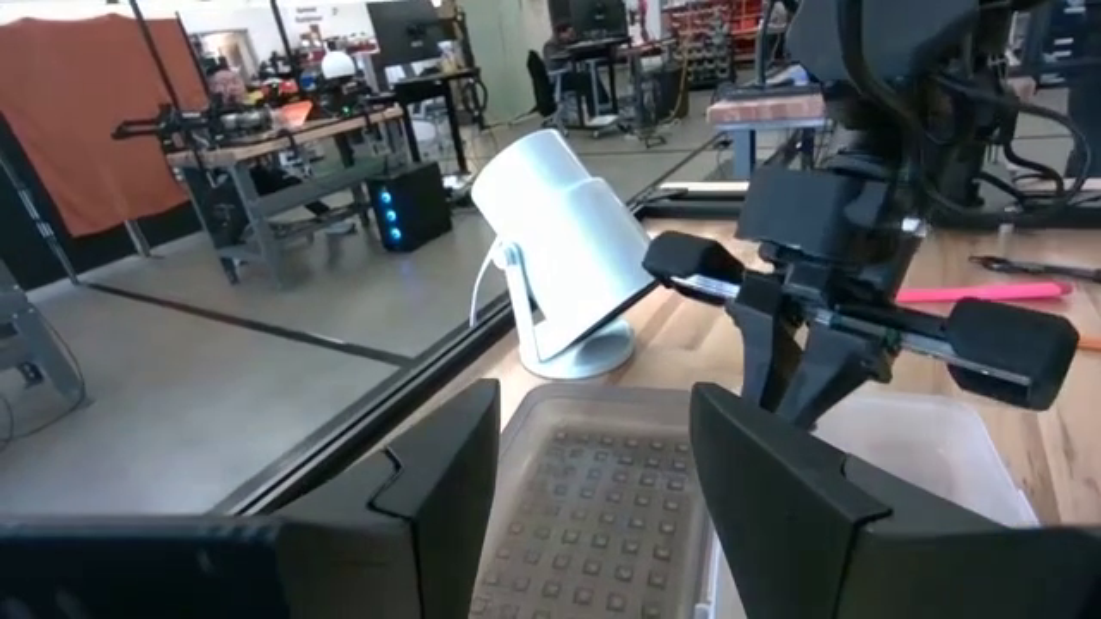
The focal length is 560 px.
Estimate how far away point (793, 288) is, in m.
0.262
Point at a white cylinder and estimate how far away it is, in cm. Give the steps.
Pixel: (553, 208)
Edges: (509, 146), (616, 306)
Size in the image = √((616 − 509)² + (306 − 146)²) = 192 px
Actual size ≈ 14.7 cm
Depth = focal length × actual size ÷ size in the image = 560 × 14.7 ÷ 192 = 42.9 cm
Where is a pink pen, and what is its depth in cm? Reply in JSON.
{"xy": [1038, 289], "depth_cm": 46.2}
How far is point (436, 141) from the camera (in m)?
5.154
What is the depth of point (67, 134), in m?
3.691
